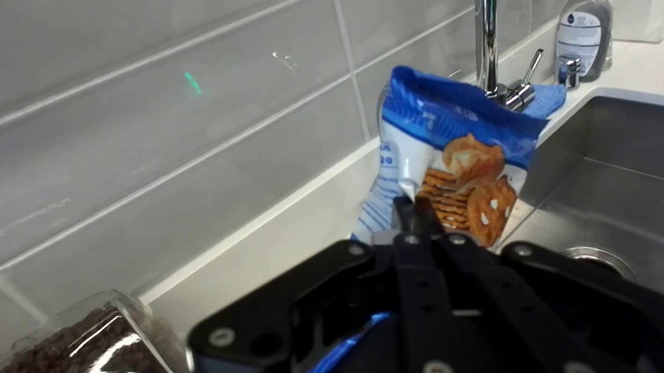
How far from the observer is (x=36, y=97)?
314mm

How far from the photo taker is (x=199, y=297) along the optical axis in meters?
0.449

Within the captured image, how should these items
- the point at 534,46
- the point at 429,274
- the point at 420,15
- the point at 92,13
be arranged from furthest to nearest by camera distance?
the point at 534,46
the point at 420,15
the point at 92,13
the point at 429,274

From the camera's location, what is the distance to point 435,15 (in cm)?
55.0

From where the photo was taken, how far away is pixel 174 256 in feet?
1.424

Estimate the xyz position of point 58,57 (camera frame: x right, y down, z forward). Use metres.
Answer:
(-0.215, -0.101, 0.314)

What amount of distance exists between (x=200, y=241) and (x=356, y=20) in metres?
0.316

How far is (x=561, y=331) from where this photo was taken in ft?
0.256

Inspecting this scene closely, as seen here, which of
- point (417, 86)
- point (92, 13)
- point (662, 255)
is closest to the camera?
point (417, 86)

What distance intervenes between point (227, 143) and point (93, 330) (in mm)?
210

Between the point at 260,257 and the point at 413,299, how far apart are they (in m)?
0.412

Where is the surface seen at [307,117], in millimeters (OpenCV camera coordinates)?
(-29, -83, 479)

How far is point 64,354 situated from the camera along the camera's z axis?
30.5 centimetres

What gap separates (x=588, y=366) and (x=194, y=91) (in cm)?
38.5

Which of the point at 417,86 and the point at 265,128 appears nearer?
the point at 417,86

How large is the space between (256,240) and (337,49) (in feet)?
0.809

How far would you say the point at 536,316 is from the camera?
0.278ft

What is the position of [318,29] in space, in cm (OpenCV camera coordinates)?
(-1.5, -17.7, 44.7)

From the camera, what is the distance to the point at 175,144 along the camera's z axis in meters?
0.393

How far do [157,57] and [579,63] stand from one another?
0.727 m

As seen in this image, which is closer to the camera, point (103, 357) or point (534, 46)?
point (103, 357)

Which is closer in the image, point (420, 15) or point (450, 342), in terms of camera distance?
point (450, 342)

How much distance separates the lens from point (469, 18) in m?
0.595
